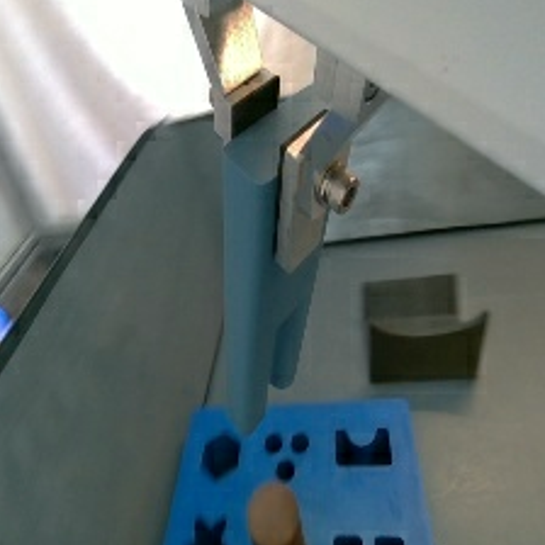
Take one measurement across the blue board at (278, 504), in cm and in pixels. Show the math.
True size ≈ 22.6 cm
Edge pixels: (173, 504), (424, 504)
Size in the image = 424 - 173 = 251 px
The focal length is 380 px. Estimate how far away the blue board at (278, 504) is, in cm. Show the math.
Distance = focal length * true size / size in the image = 380 * 22.6 / 251 = 34.2 cm
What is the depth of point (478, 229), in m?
0.59
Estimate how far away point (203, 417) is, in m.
0.42
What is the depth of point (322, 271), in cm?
61.3
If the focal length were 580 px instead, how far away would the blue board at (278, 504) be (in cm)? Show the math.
Distance = focal length * true size / size in the image = 580 * 22.6 / 251 = 52.2 cm
